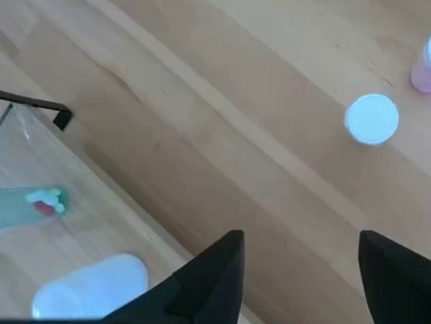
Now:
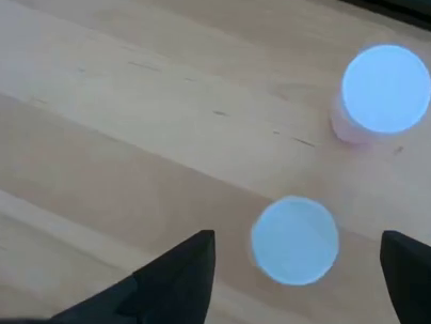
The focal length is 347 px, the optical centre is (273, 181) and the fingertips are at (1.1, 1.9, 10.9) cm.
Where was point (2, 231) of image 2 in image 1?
[167, 81]
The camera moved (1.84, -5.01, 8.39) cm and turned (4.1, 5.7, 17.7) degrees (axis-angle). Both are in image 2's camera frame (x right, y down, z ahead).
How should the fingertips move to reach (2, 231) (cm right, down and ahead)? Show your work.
Match in image 1: (167, 81)
Lens distortion: small
Corrected for the turn = (167, 81) rotated by (-4.1, -5.7, -17.7) degrees = (108, 147)
Disparity in x = 108 - 2 = 106 px
Pixels from centre = 108 - 273 = -165 px
Depth = (focal length · move right - pixels from centre · move ahead) / disparity = (347 · 1.84 - (-165) · 8.39) / 106 = (638.48 - (-1384.35)) / 106 = 2022.83 / 106 = 19.1 cm
Right of the camera ≈ -15.1 cm
Down from the camera ≈ 2.8 cm
From the fingertips = (right, down, depth) - fingertips = (-15.1, 2.8, 19.1) - (1.1, 1.9, 10.9) = (-16.2, 0.9, 8.2) cm
Between the fingers? no
